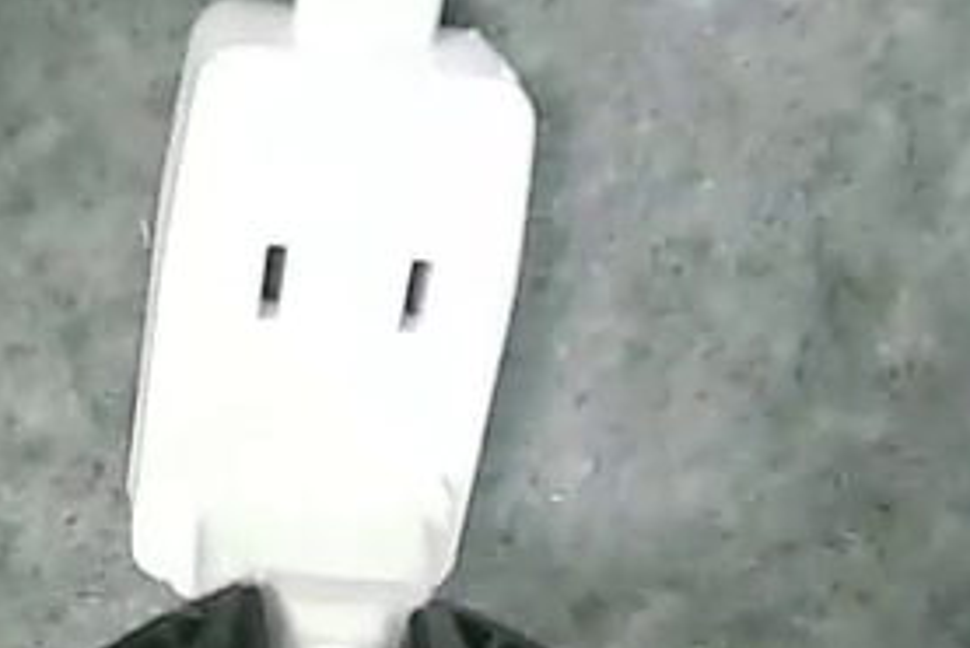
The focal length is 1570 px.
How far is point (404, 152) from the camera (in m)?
0.137
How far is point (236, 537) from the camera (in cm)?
14.0
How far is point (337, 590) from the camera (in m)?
0.140
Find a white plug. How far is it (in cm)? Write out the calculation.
Pixel: (348, 169)
Edge pixels: (144, 358), (486, 415)
Span in pixels = sqrt((486 - 144)^2 + (415 - 358)^2) = 347 px
Actual span: about 3.1 cm
Distance = focal length * actual span / span in pixels = 1570 * 3.1 / 347 = 14.0 cm
